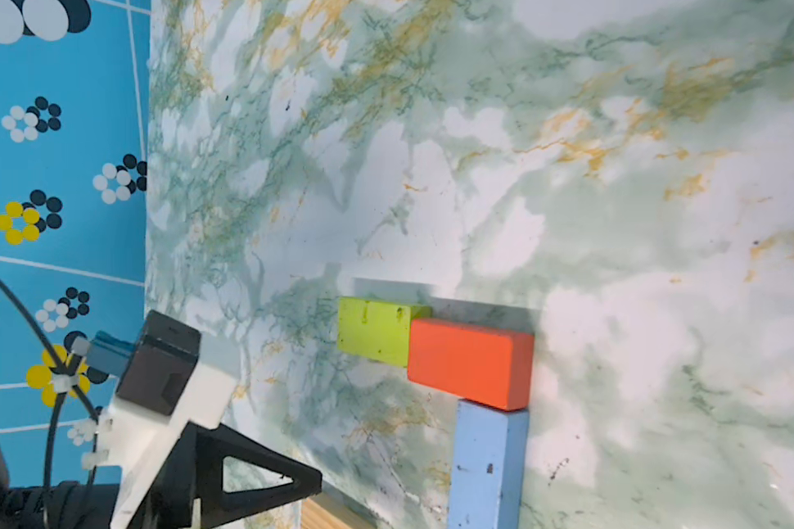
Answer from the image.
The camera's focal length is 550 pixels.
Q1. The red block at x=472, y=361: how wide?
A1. 1.1 inches.

